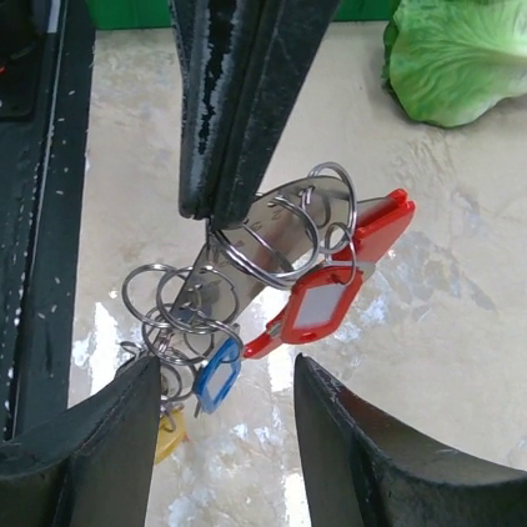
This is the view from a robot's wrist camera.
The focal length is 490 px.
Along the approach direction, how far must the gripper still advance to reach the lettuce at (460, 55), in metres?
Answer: 0.372 metres
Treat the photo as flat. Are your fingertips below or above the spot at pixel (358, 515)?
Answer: above
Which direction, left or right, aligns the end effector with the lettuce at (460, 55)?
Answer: right
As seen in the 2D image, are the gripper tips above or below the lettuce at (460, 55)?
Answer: below
